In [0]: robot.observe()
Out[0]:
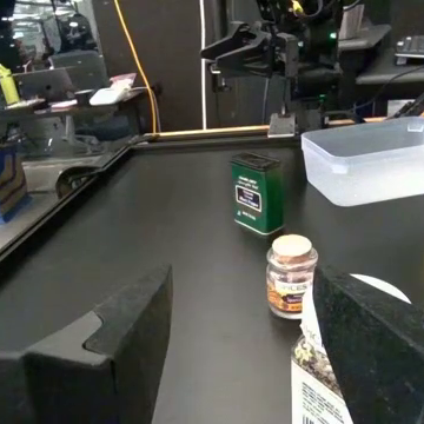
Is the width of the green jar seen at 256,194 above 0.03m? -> yes
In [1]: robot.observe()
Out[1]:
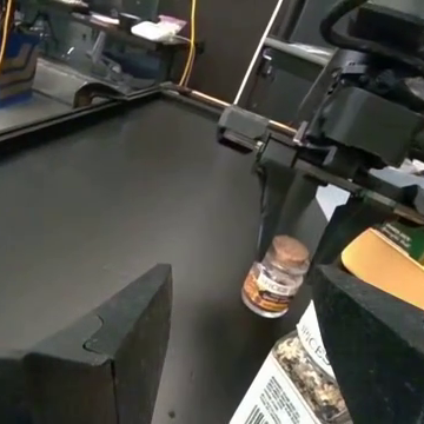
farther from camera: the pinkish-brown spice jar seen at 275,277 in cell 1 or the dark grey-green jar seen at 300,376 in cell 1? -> the pinkish-brown spice jar
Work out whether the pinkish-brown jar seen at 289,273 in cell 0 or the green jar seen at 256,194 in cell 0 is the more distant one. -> the green jar
